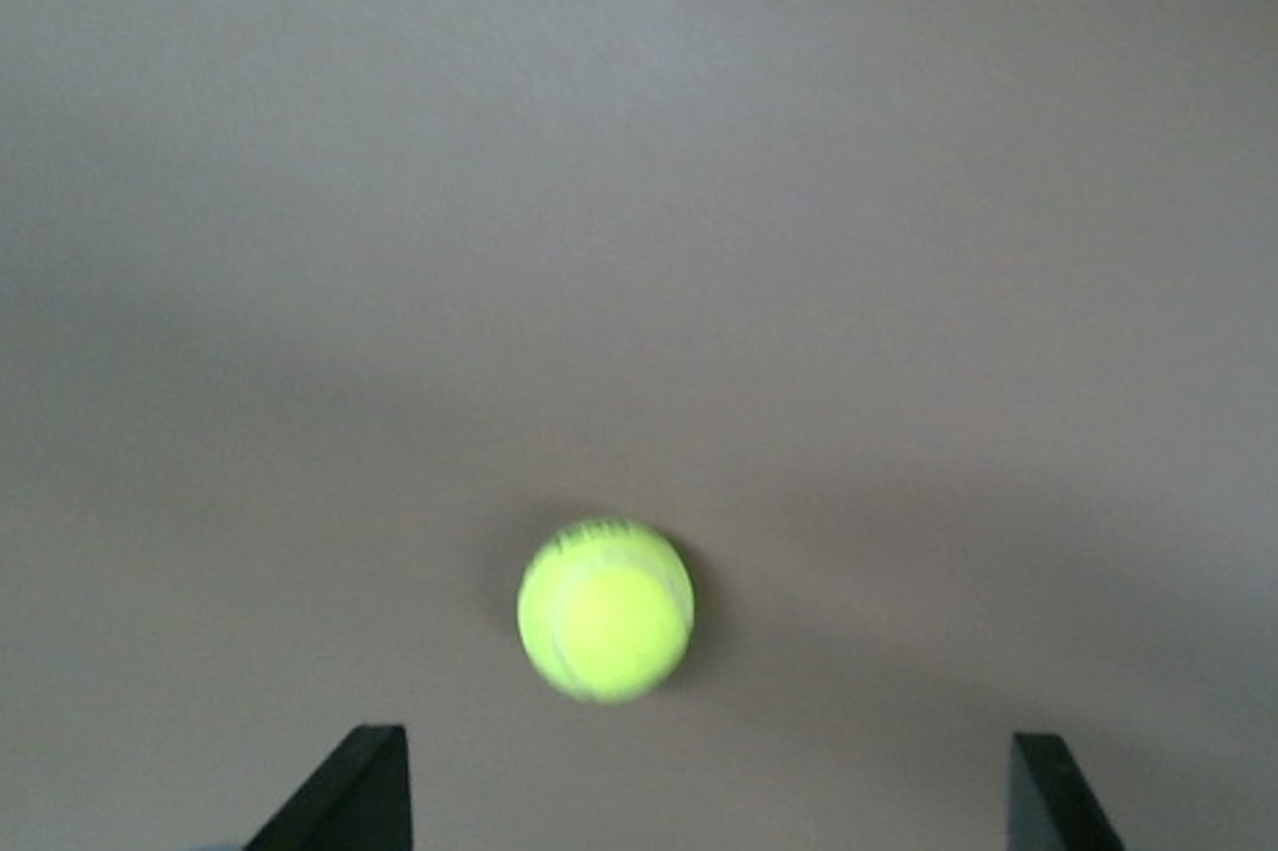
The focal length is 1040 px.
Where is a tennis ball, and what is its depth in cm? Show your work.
Position in the image: (606, 609)
Opposite edges: (605, 521), (605, 702)
Apparent span = 702 − 521 = 181 px
True span ≈ 7.0 cm
Depth = focal length × true span ÷ apparent span = 1040 × 7.0 ÷ 181 = 40.2 cm
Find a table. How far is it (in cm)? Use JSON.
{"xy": [996, 137], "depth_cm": 40.9}
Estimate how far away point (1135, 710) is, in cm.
42.9
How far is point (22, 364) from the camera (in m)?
0.45
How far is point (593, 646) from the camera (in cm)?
39.0
